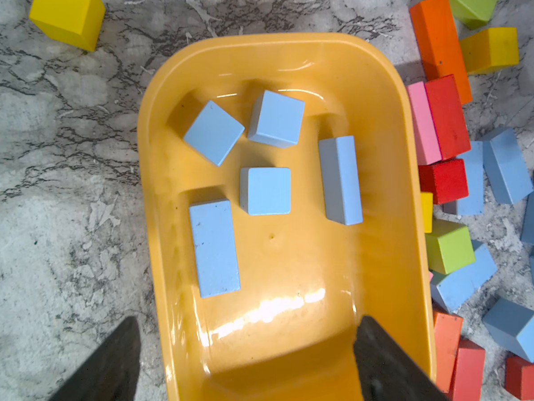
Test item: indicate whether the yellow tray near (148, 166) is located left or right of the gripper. Left.
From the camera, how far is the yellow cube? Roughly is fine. 18 cm.
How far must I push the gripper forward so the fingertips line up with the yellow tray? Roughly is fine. 7 cm.
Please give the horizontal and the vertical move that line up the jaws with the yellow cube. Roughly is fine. 10 cm to the left; 8 cm up.
